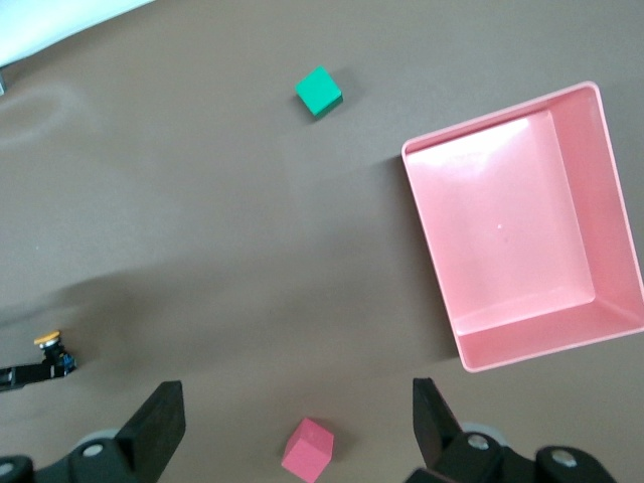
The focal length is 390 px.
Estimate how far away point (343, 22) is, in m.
0.572
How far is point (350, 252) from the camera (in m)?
0.622
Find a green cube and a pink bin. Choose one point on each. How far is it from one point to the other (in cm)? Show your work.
Green cube: at (316, 90), depth ≈ 54.2 cm
Pink bin: at (517, 191), depth ≈ 57.9 cm
Difference in the image plane ≈ 33.0 cm
Depth difference = 57.9 - 54.2 = 3.7 cm
Total distance = √(difference in the image plane² + depth difference²) = √(33.0² + 3.7²) = 33.2 cm
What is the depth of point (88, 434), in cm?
72.8
